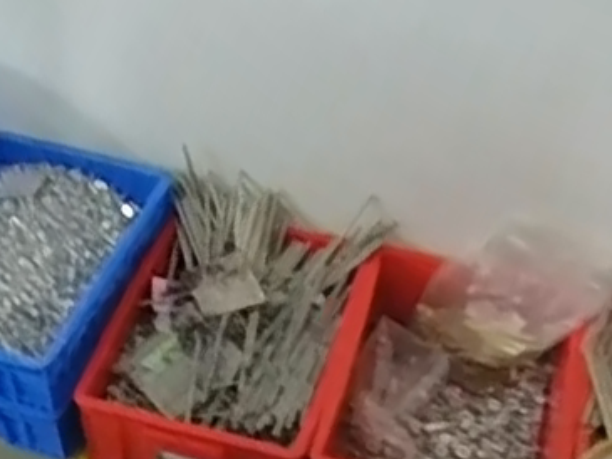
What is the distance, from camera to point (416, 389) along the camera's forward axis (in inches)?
58.46

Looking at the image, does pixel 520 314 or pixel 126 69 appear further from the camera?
pixel 126 69

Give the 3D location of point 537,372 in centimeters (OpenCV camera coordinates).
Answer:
(34.0, 21.2, 152.6)

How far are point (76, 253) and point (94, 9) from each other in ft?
1.493

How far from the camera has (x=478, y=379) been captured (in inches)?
58.74

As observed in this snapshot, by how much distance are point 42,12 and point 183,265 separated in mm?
543

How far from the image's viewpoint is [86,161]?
63.73 inches

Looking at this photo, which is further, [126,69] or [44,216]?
[126,69]

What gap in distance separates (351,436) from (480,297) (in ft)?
0.896

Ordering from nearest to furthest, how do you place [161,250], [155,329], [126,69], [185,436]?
[185,436] < [155,329] < [161,250] < [126,69]

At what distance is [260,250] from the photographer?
5.094 ft

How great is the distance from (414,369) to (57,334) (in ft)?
1.695

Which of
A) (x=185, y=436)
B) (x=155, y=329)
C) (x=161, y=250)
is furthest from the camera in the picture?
(x=161, y=250)

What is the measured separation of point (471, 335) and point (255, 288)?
32.6cm

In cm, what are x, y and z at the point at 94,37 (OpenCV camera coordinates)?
(-36.4, -32.9, 178.9)

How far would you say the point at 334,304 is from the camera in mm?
1468

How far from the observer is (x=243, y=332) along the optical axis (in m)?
1.423

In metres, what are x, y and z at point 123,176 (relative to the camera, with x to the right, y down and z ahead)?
(-0.289, -0.083, 1.625)

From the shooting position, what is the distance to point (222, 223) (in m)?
1.584

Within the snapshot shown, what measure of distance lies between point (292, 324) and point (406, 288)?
21.5 centimetres

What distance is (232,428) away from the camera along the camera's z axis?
4.370 feet

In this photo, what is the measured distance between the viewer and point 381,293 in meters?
1.594
